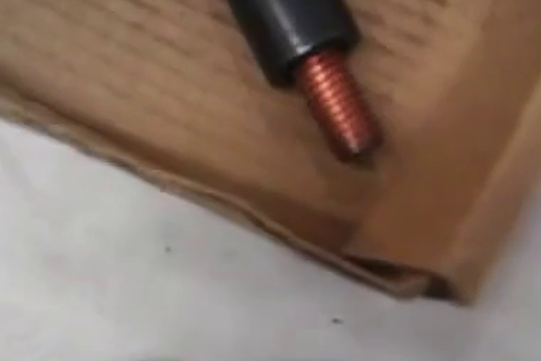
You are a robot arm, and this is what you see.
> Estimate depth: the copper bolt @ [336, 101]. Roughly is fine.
Around 12 cm
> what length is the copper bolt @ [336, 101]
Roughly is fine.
Around 2 cm
